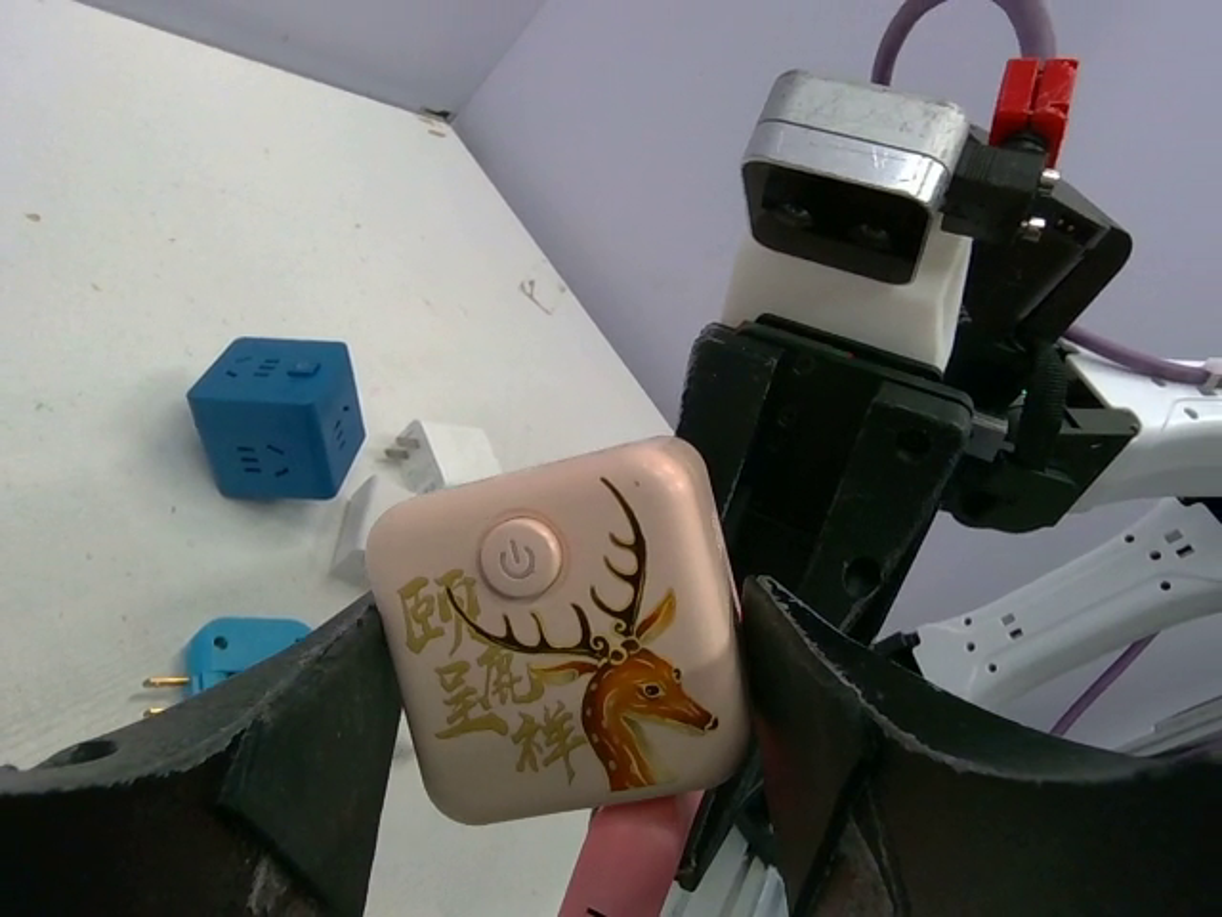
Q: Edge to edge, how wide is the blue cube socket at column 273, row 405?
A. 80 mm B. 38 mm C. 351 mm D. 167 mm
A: A
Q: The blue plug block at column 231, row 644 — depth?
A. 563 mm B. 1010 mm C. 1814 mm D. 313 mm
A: D
